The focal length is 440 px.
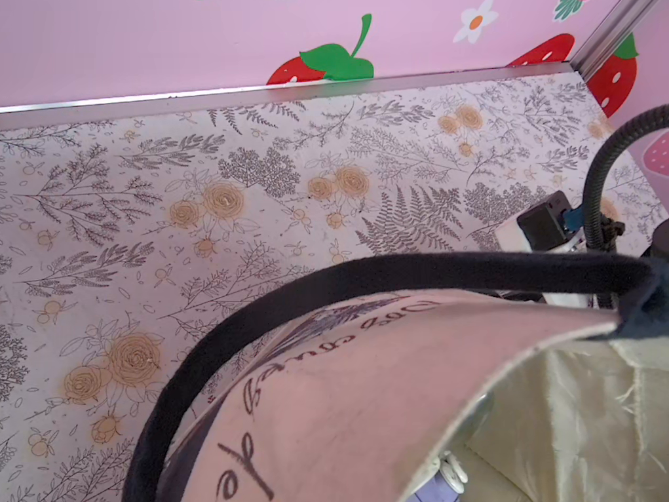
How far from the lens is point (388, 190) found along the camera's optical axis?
0.512 m

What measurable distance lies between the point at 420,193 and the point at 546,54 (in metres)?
0.382

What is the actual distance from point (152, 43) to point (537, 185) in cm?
46.8

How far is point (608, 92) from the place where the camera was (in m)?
0.769

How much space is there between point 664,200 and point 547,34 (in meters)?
0.304

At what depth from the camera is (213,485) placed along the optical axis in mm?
101

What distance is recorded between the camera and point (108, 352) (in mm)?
352

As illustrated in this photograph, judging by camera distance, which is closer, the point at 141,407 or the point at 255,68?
the point at 141,407

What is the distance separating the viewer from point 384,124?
0.559m

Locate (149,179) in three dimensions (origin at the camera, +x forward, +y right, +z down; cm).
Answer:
(43.7, -18.0, -6.2)

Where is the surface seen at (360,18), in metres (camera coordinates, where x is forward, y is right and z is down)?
(0.523, 0.027, -0.234)

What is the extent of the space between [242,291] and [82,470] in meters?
0.182

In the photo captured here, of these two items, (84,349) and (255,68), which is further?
(255,68)

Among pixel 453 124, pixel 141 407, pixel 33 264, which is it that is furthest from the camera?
pixel 453 124

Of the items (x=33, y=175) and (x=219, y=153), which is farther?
(x=219, y=153)

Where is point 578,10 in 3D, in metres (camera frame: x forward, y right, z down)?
(0.678, 0.347, -0.314)

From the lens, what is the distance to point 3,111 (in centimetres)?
43.0

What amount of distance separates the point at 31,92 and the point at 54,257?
158 mm

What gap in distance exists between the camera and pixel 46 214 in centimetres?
39.3

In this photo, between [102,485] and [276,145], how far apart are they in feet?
1.135

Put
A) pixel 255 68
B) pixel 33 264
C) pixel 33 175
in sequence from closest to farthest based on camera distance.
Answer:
pixel 33 264 → pixel 33 175 → pixel 255 68

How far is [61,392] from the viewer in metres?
0.329

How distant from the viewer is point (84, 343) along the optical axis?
0.350 m
